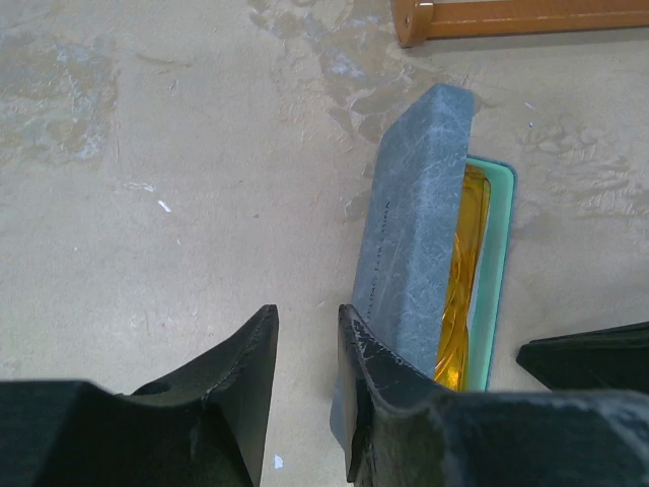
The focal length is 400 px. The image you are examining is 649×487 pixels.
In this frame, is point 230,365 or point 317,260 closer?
point 230,365

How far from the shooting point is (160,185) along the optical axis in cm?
23.0

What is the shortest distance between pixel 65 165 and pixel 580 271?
12.36 inches

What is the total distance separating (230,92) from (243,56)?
0.026 meters

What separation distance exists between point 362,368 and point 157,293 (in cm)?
17.0

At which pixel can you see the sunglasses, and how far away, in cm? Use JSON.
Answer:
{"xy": [461, 294], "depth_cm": 22.4}

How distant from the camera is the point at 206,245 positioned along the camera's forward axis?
227 mm

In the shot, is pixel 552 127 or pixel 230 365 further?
pixel 552 127

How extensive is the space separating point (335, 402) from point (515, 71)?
233mm

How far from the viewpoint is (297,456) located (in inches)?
8.47

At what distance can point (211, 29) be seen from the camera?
0.801ft

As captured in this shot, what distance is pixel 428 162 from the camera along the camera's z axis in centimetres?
15.2

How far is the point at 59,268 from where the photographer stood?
8.66 inches

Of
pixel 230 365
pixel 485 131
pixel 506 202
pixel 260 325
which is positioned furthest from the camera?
pixel 485 131

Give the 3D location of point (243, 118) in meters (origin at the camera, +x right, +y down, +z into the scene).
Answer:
(-0.052, -0.078, 0.238)

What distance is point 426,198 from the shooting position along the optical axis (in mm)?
150

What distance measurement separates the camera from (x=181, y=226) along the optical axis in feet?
0.746

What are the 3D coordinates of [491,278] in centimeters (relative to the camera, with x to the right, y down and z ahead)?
(9.1, 1.8, 22.2)
